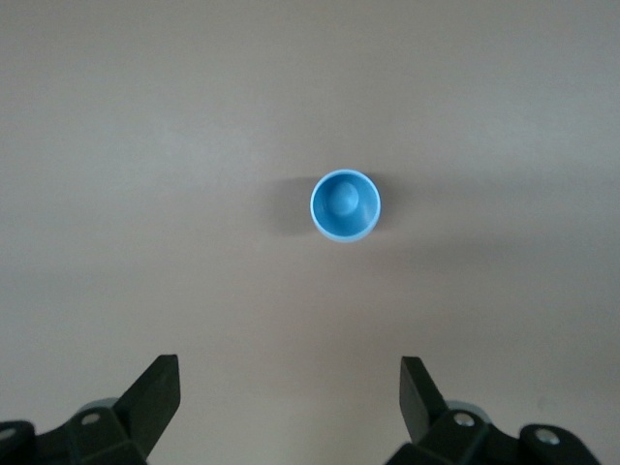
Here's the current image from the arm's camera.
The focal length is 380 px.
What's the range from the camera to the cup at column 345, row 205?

Roughly 50.9 cm

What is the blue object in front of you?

A small cup

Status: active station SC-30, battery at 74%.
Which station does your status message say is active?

SC-30

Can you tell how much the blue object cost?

No, I can't tell its price from the photo.

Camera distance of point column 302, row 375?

Roughly 56.1 cm

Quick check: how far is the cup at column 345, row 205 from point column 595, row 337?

Roughly 41.8 cm

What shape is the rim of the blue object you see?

The rim is round.

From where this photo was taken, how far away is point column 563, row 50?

Roughly 47.9 cm

